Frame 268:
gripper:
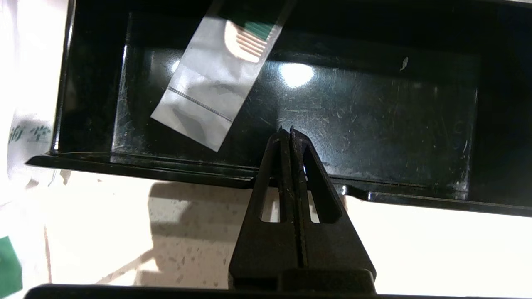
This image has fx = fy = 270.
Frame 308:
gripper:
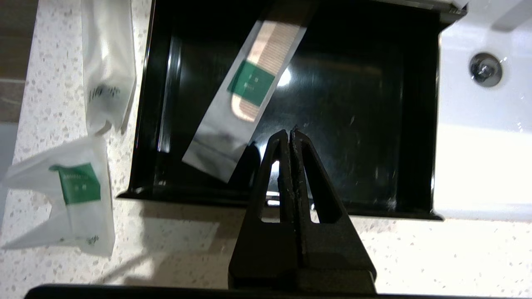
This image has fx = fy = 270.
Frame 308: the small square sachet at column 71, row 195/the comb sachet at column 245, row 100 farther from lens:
comb sachet
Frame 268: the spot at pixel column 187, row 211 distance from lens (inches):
6.2
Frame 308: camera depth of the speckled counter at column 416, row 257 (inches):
8.9
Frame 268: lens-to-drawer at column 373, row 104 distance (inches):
5.9
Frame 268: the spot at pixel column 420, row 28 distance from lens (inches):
5.3
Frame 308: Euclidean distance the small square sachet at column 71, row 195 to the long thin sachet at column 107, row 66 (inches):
3.9
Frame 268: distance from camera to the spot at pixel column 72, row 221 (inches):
6.0
